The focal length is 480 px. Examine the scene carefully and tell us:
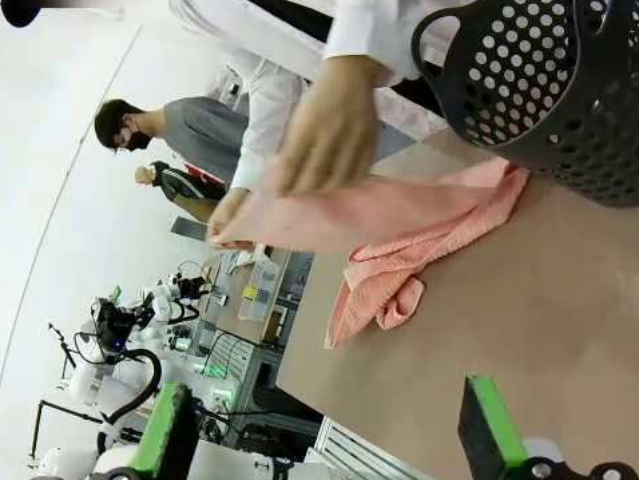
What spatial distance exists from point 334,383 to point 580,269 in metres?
0.584

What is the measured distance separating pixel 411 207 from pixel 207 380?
2029 mm

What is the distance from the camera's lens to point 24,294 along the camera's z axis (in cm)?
383.6

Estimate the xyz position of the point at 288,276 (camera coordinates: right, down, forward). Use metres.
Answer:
(-0.142, 0.163, 2.185)

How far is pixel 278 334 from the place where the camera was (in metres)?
2.112

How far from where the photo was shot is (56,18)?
3.915 meters

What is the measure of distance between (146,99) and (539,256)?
14.471 ft

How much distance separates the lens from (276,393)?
2.224 metres

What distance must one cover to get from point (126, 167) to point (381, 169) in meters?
3.682

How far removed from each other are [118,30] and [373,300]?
14.710 ft

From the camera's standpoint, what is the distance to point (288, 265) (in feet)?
7.165

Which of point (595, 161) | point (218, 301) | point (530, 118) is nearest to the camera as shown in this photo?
point (595, 161)

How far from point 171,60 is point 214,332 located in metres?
2.871

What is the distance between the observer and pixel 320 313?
1153 mm

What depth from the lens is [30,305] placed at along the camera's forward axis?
385.8 centimetres

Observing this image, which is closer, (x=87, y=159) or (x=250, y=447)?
(x=250, y=447)

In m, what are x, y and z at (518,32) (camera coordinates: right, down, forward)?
(0.228, -0.240, 0.489)

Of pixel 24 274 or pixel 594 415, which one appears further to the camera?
pixel 24 274

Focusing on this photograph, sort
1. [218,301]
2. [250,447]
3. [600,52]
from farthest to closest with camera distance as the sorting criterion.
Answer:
[218,301], [250,447], [600,52]

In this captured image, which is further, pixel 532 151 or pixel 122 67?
pixel 122 67

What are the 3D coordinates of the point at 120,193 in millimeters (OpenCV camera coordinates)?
(-1831, -445, 4198)

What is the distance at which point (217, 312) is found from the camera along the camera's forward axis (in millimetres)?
2798

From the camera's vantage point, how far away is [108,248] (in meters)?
4.157
